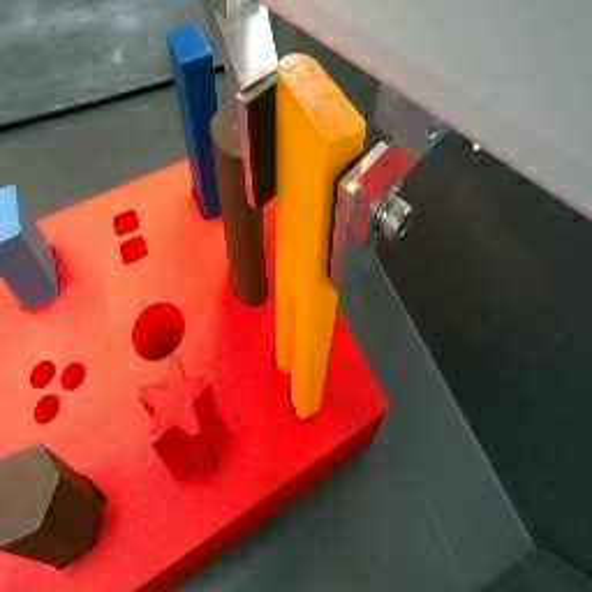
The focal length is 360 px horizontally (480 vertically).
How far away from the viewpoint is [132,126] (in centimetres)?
42.4

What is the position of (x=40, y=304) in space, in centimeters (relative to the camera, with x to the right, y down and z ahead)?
(-17.7, 0.4, 25.5)

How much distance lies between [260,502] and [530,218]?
0.685ft

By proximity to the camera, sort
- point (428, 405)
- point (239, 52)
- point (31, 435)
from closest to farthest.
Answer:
point (239, 52)
point (31, 435)
point (428, 405)

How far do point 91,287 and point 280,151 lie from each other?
191mm

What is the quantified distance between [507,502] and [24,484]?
0.951ft

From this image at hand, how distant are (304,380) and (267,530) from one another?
95 mm

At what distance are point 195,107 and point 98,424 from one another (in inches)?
6.37

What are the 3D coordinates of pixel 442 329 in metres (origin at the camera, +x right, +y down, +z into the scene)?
(0.123, 0.020, 0.289)

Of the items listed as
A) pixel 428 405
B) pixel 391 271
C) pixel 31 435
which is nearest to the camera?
pixel 31 435

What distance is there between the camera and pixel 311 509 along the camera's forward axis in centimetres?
24.7

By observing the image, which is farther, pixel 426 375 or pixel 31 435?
pixel 426 375

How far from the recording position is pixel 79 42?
425 mm

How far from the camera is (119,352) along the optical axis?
9.47 inches

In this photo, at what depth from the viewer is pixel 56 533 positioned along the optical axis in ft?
0.53

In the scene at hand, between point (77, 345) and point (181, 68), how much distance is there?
0.500 feet

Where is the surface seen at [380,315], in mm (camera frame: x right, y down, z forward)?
(80, 13, 318)

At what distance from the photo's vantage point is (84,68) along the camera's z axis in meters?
0.43

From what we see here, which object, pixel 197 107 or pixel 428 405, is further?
pixel 428 405

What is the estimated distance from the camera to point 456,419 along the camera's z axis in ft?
0.91

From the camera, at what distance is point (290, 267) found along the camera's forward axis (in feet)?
0.55

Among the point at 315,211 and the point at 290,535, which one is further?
the point at 290,535

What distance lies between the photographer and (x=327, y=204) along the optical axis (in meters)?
0.12
